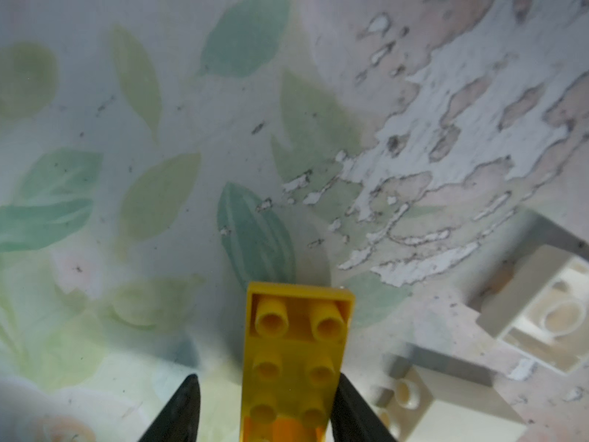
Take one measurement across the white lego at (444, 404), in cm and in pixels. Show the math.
Real size ≈ 4.6 cm
Opposite edges: (389, 404), (508, 404)
Apparent size = 508 - 389 = 119 px
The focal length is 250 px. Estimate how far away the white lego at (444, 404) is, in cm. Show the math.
Depth = focal length · real size / apparent size = 250 · 4.6 / 119 = 9.7 cm
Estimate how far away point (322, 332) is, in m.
0.08
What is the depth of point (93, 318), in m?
0.10
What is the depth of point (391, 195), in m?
0.08
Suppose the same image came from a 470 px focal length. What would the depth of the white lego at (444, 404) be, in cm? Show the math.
Depth = focal length · real size / apparent size = 470 · 4.6 / 119 = 18.2 cm
